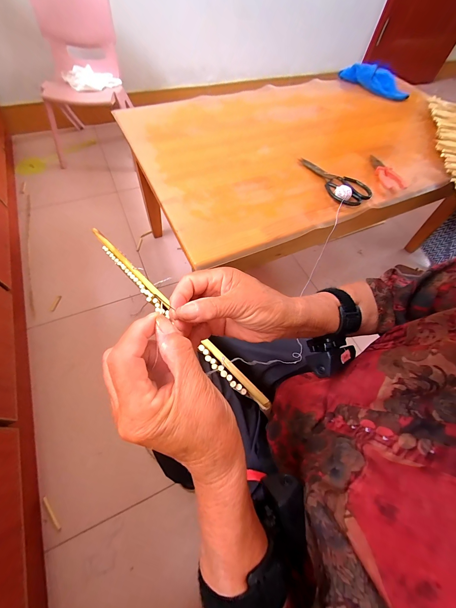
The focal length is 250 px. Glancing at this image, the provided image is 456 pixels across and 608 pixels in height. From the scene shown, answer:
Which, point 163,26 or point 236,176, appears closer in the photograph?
point 236,176

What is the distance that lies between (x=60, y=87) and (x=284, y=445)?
1.46 meters

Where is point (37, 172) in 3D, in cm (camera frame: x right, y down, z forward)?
(-89.0, -61.4, 115.5)

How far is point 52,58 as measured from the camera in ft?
3.40

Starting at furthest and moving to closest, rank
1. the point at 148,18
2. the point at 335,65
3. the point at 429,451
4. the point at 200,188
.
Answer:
the point at 335,65 > the point at 148,18 > the point at 200,188 > the point at 429,451

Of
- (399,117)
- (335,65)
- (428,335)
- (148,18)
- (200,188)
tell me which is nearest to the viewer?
(428,335)

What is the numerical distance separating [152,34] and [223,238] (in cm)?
150.2

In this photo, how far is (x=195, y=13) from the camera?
1077 millimetres

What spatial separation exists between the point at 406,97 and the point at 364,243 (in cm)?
48.2

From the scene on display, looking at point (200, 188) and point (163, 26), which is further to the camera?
point (163, 26)

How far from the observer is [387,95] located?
783 millimetres

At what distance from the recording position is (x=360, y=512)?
0.18 m

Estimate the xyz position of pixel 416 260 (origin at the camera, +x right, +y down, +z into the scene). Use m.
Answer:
(0.806, -0.185, 1.056)

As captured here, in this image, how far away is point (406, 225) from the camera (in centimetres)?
102.6

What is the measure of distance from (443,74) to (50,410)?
2.69 meters

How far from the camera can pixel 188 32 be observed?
1197mm

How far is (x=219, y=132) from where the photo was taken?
67.1 cm

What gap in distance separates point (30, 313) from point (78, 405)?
0.35m

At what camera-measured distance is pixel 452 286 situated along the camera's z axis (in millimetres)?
243

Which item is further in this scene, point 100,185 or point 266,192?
point 100,185

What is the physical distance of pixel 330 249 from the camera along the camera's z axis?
3.418ft

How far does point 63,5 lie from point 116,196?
649 mm

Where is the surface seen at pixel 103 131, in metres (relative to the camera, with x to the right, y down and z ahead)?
(-0.630, -0.870, 1.248)
